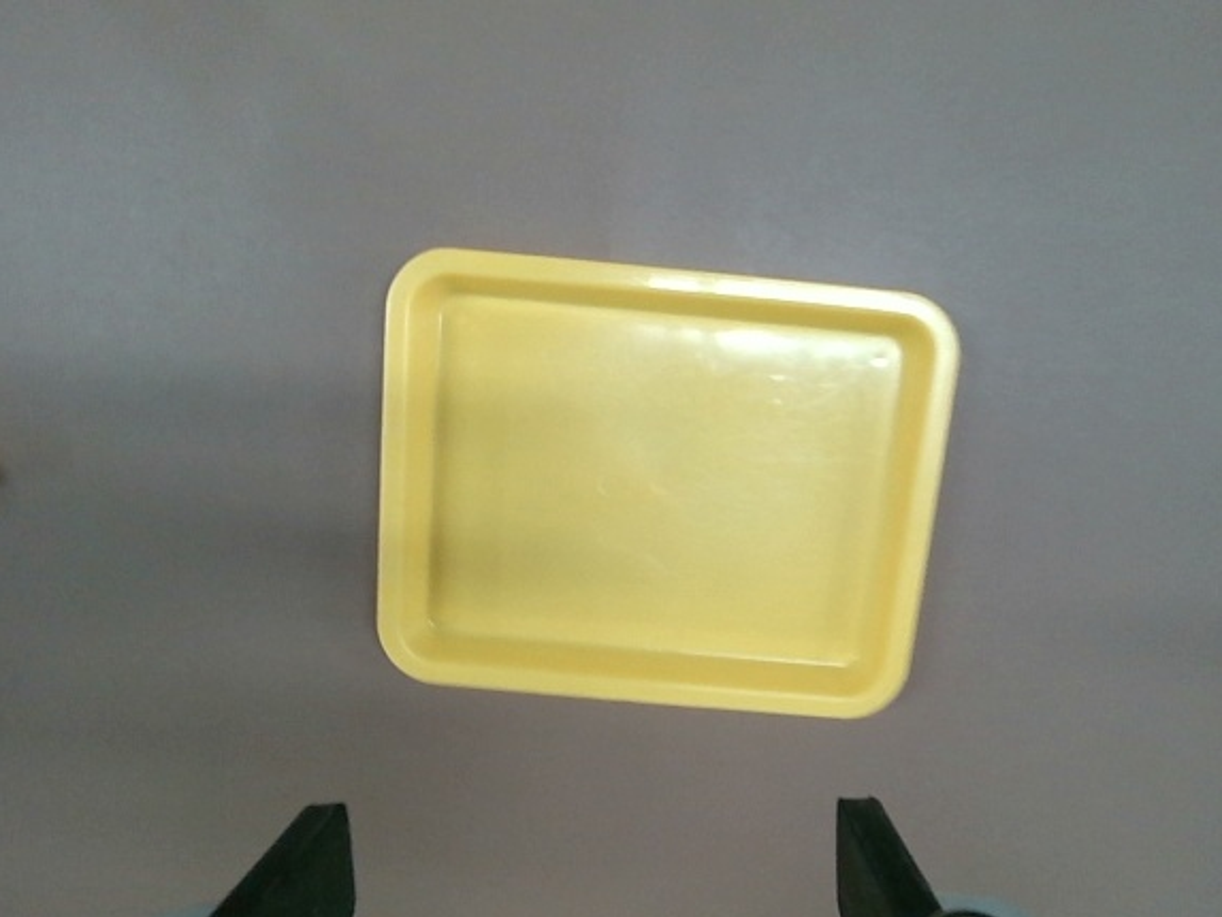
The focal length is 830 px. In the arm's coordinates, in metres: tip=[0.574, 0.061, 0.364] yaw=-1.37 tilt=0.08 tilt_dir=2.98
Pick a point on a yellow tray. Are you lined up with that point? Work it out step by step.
Yellow tray: pixel (660, 478)
Going straight down, the gripper lands at: (643, 498)
Gap right in the image ≈ 0.011 m
Gap up in the image ≈ 0.013 m
Image right, in the arm's axes = (cos(yaw), sin(yaw)) = (cos(-1.37), sin(-1.37)) = (0.199, -0.980)
Image up, in the arm's axes = (-sin(yaw), cos(yaw)) = (0.980, 0.199)
Move = gap right × image right + gap up × image up = 0.011 × (0.199, -0.980) + 0.013 × (0.980, 0.199) = (0.015, -0.008) m
New position = tip + move = (0.574, 0.061) + (0.015, -0.008) = (0.589, 0.053) m
Length of the move = √(0.015² + (-0.008)²) = 0.017 m
Lined up (within 0.02 m)? 0.017 < 0.02, so yes
